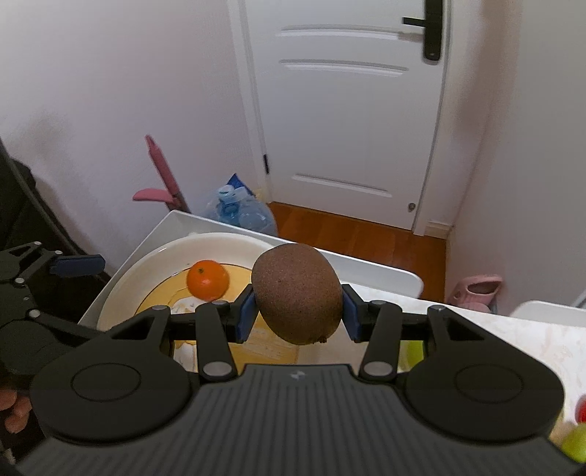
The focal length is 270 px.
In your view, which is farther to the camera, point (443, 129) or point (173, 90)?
point (443, 129)

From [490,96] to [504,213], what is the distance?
0.408 metres

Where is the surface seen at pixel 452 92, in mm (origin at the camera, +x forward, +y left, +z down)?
(691, -497, -450)

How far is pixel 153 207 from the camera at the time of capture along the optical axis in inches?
29.33

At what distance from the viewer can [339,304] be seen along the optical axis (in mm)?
119

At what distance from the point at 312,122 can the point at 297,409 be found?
104.4 cm

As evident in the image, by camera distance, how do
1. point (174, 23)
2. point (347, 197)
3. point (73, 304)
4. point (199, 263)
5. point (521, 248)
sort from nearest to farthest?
point (199, 263)
point (73, 304)
point (521, 248)
point (174, 23)
point (347, 197)

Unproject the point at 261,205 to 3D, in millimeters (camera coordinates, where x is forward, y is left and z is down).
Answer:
(859, 116, -84)

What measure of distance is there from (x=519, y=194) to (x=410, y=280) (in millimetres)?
519

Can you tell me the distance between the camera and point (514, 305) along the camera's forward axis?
40.6 centimetres

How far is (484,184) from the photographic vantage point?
0.722 m

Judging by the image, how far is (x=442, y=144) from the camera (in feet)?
2.724

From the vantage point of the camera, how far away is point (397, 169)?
97.9 centimetres

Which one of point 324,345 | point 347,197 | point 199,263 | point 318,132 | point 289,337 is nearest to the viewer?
point 289,337

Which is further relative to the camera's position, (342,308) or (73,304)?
(73,304)

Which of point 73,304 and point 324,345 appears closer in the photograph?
point 324,345

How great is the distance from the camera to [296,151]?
1.106 meters

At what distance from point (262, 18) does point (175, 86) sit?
1.336 feet

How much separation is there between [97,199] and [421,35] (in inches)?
40.62

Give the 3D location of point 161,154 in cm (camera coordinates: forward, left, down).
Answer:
(36.9, 20.9, -11.9)

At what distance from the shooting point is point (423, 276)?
100.9 centimetres

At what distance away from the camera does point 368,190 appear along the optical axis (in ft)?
3.617

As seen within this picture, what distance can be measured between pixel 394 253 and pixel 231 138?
2.690 ft
